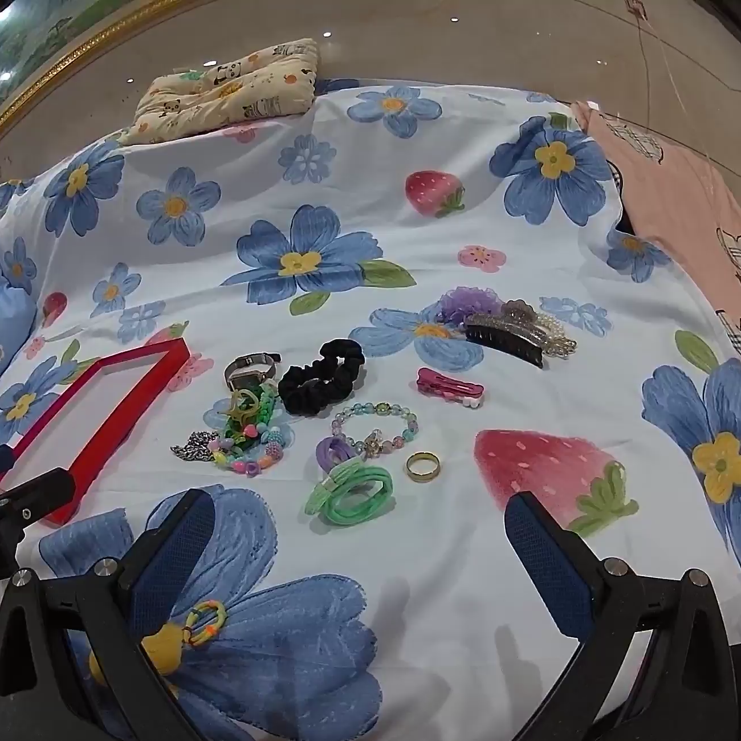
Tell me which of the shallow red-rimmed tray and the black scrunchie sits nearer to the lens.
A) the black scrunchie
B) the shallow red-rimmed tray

A

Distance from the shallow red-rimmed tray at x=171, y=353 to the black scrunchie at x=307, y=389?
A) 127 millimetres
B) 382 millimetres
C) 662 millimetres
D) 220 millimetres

D

